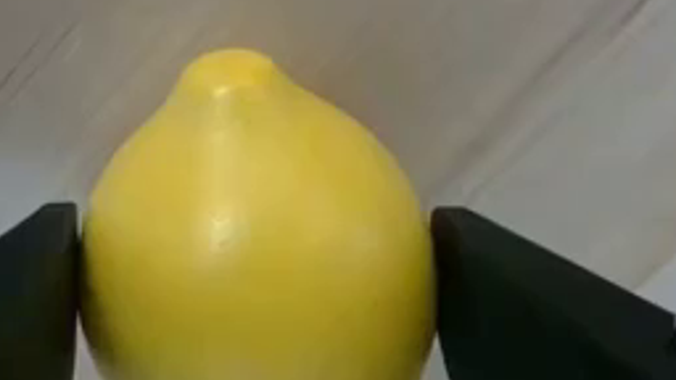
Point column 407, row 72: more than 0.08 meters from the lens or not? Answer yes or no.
yes

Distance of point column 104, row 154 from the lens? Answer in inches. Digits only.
4.6

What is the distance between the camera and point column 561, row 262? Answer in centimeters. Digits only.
9.3

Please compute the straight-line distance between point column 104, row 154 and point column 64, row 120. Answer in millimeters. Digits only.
8

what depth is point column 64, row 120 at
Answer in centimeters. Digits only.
11.4

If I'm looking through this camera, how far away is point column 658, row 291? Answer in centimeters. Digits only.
15.9

